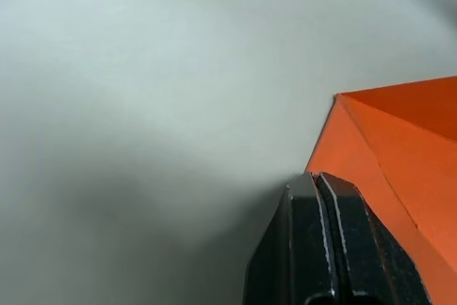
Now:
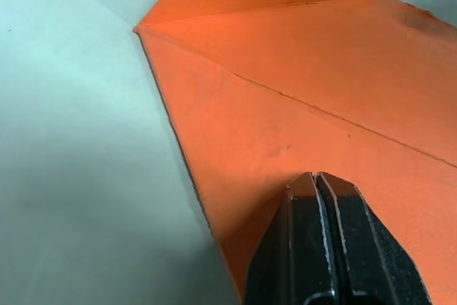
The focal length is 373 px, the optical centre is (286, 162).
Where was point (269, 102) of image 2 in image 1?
hidden
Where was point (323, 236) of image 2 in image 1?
on the gripper
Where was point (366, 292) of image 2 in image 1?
on the gripper
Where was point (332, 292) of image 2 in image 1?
on the gripper
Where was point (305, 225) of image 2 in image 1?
on the gripper
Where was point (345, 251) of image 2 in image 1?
on the gripper
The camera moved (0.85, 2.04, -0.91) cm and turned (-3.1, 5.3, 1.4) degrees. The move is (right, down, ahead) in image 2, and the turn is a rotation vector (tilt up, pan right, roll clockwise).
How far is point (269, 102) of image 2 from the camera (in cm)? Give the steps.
Same point in image 1: hidden, so can't triangulate
Estimated depth ≈ 10.8 cm
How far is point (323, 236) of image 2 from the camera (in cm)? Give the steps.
Same point in image 1: it moves with the camera, so can't triangulate
Estimated depth ≈ 6.7 cm
